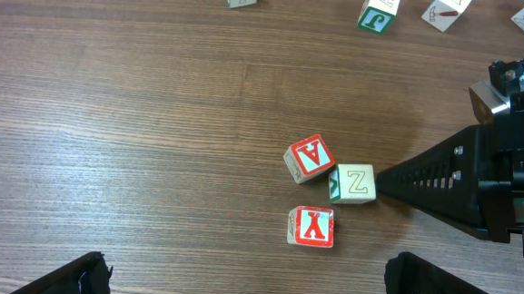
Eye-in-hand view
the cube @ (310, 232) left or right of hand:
right
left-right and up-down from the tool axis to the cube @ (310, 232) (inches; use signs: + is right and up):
1.8, -2.9
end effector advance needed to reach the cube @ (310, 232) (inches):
4.3
